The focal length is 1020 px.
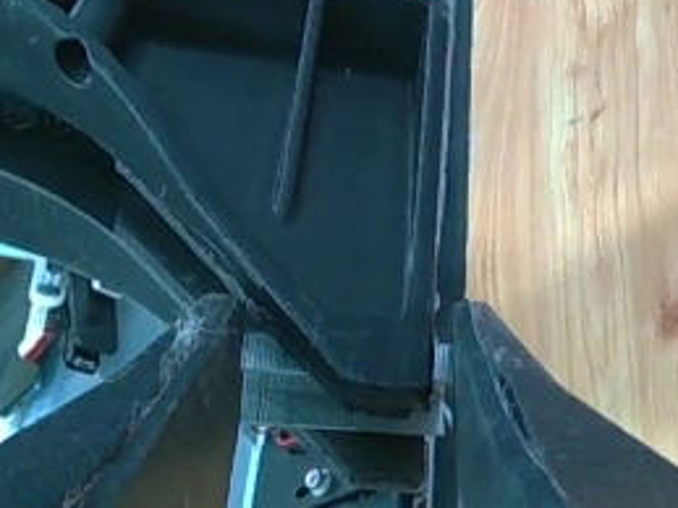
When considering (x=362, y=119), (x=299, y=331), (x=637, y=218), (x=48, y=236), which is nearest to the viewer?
(x=299, y=331)

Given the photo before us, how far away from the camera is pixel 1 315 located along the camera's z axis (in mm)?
3763

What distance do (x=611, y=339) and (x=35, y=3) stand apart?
0.306 metres

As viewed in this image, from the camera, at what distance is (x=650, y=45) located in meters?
0.479

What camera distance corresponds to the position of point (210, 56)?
0.181m

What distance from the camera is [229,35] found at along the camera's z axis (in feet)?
0.603

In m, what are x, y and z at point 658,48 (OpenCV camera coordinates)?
(0.153, -0.098, 0.474)

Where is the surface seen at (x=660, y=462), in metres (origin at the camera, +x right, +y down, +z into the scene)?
(0.028, 0.018, 0.088)

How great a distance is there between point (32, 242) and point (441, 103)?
8.7cm

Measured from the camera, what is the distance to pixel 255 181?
161mm

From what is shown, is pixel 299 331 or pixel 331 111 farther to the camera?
pixel 331 111

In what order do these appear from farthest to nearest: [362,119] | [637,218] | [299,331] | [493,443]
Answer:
[637,218] > [362,119] > [299,331] > [493,443]

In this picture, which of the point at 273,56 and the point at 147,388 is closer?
the point at 147,388

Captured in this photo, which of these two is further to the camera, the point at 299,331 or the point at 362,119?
the point at 362,119

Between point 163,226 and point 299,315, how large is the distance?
1.98 inches

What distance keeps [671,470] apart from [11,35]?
135 mm

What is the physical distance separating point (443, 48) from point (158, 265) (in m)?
0.063

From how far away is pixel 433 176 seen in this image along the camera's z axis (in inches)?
6.47

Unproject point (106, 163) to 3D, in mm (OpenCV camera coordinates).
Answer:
(-45, -18, 198)

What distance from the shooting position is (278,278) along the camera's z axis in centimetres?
14.8

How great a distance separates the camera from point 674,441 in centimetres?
37.1

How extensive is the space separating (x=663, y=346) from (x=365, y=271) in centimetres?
27.4

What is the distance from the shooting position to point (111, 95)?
0.166 meters
